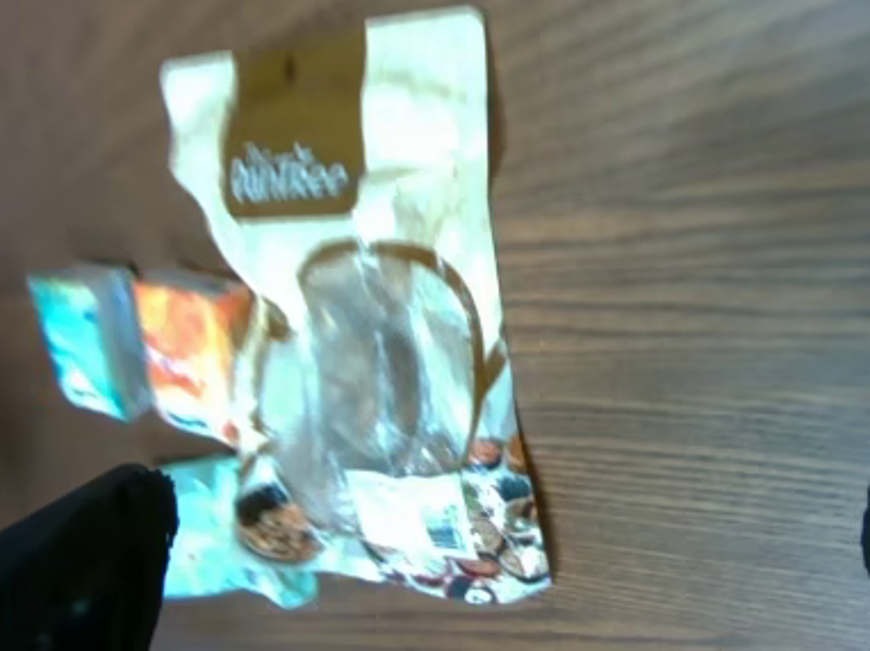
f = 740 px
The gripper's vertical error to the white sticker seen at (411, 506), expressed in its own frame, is 0.138 m down.
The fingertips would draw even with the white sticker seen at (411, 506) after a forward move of 0.141 m.
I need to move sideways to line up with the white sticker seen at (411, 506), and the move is 0.047 m left.
